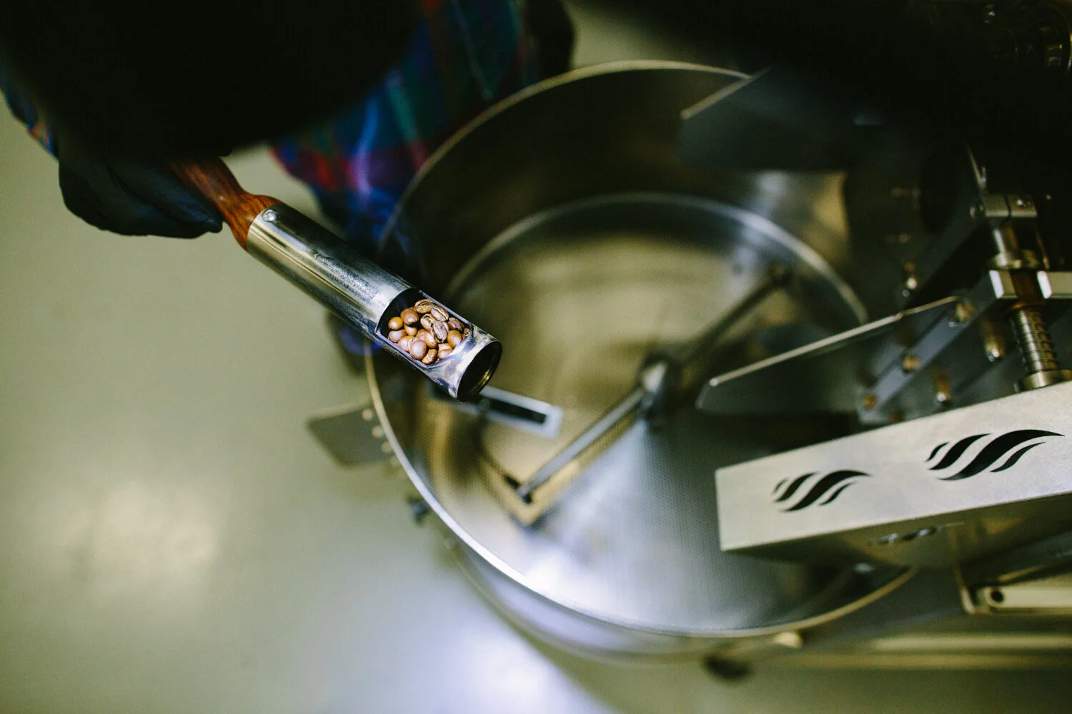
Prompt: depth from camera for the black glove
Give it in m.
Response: Roughly 0.50 m.

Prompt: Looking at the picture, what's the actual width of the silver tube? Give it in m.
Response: Roughly 0.03 m.

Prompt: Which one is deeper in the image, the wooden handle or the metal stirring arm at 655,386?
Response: The metal stirring arm.

